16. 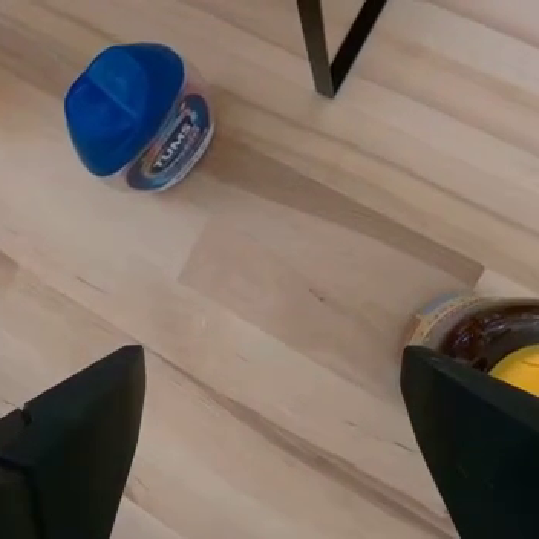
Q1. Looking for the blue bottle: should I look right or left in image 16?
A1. left

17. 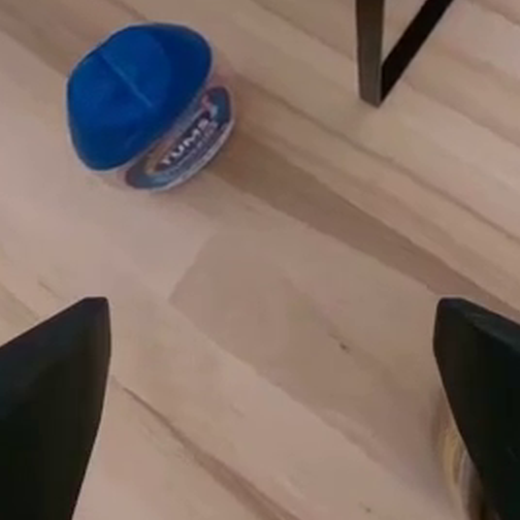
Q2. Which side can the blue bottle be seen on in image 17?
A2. left

